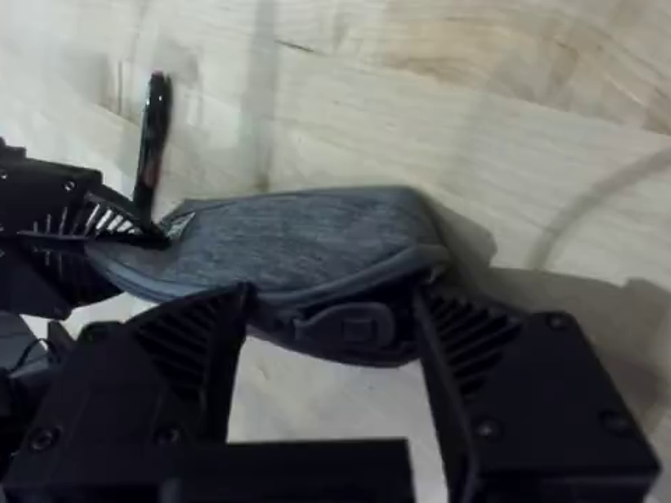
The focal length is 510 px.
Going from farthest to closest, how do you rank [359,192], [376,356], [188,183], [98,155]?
[98,155] → [188,183] → [359,192] → [376,356]

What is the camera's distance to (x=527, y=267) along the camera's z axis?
8.62 inches

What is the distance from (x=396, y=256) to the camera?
0.703 feet

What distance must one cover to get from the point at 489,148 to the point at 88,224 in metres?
0.22

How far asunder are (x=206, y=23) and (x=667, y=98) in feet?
0.93

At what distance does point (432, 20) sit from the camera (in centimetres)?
23.1

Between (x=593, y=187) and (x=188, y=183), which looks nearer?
(x=593, y=187)

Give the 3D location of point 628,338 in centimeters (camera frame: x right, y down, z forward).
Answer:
(11.1, 3.3, 19.7)

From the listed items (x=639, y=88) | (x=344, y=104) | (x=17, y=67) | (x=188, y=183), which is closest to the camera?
(x=639, y=88)

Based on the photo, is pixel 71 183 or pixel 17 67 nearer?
pixel 71 183

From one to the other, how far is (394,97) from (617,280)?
0.422 ft

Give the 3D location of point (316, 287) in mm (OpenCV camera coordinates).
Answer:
(-8, 14, 207)

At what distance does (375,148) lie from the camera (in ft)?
0.86

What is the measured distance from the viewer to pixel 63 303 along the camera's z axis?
0.30 metres

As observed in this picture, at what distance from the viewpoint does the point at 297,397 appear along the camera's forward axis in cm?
33.7

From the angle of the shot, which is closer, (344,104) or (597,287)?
(597,287)

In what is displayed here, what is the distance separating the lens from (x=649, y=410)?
0.20 m

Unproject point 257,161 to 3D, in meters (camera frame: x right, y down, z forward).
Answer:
(-0.050, -0.058, 0.329)

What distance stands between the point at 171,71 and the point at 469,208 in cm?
26.3

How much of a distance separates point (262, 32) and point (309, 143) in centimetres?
7.8

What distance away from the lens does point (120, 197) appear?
0.981ft

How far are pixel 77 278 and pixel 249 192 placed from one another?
118 mm

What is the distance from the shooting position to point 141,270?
252 millimetres
